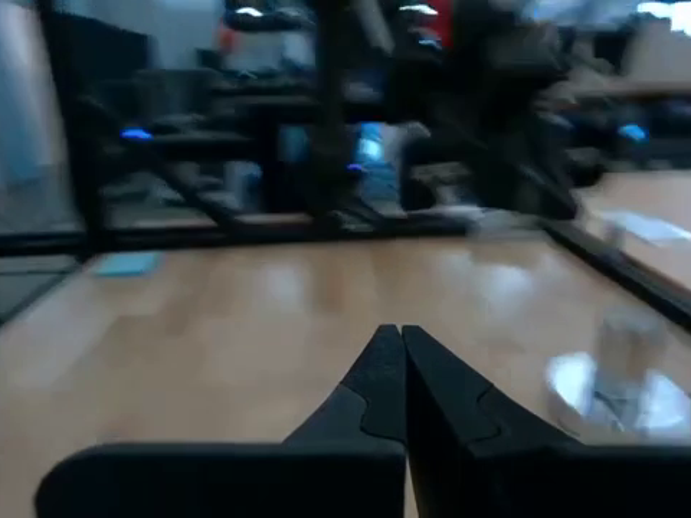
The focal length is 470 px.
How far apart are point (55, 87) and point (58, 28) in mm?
76

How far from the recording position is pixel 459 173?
362 mm

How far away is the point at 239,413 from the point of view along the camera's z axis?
36.5cm

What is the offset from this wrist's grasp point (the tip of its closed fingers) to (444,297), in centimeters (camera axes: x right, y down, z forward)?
(10.2, 2.5, 43.0)

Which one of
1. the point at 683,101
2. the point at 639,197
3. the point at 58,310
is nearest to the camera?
the point at 58,310

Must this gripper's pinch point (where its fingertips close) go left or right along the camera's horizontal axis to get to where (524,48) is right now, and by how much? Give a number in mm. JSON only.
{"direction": "right", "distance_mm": 126}

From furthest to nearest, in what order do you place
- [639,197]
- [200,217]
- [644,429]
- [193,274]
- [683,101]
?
1. [683,101]
2. [639,197]
3. [200,217]
4. [193,274]
5. [644,429]

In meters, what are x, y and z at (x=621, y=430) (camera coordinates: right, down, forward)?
(0.191, 0.119, 0.317)

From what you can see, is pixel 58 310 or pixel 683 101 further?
pixel 683 101

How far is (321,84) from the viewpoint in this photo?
65.1 centimetres

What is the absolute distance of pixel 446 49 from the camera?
39.9cm

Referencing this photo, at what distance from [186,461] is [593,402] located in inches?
14.51

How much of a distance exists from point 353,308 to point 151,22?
8.140 feet

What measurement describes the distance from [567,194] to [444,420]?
0.301 m

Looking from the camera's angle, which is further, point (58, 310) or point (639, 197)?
point (639, 197)

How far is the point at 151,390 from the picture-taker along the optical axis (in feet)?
1.296

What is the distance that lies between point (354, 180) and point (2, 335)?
487 millimetres

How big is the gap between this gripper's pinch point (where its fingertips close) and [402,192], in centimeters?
27.4

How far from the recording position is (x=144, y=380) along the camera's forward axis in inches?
16.09

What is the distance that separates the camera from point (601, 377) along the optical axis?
34.1cm

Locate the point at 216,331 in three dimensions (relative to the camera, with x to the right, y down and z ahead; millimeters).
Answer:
(-133, 75, 485)

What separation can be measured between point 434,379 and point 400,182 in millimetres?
303

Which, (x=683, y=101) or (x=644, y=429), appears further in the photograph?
(x=683, y=101)

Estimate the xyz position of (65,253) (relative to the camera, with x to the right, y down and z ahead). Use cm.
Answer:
(-43.4, -0.8, 72.6)

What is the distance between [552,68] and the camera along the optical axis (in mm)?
347

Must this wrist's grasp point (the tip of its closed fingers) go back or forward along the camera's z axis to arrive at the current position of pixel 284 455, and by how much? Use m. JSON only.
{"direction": "back", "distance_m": 0.074}

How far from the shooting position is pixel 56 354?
455 millimetres
